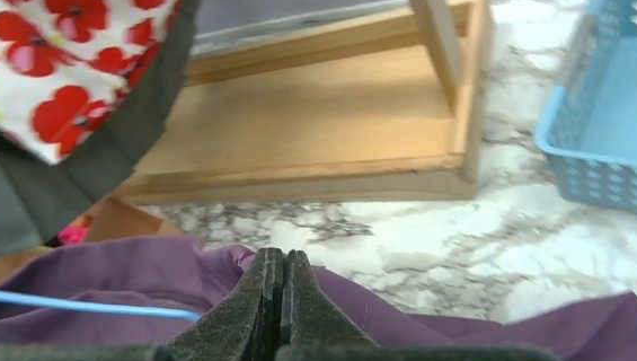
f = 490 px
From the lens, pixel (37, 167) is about 456 millimetres away.
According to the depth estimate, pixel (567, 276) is 394 millimetres from the camera.
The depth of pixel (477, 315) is 408 millimetres.
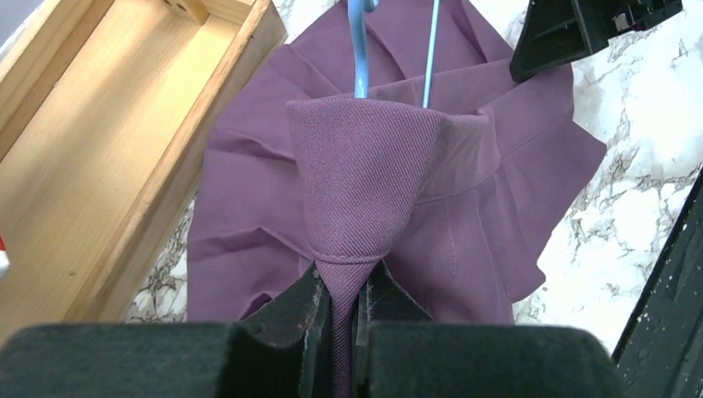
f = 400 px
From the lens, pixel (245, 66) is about 403 millimetres away.
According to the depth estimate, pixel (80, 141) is 445 millimetres from the camera.
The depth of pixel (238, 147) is 386 millimetres.
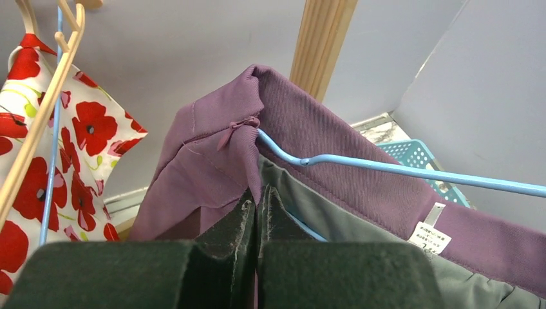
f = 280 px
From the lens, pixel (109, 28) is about 325 millimetres away.
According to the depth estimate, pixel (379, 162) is 157 millimetres from the camera.
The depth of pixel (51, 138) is 241 millimetres.
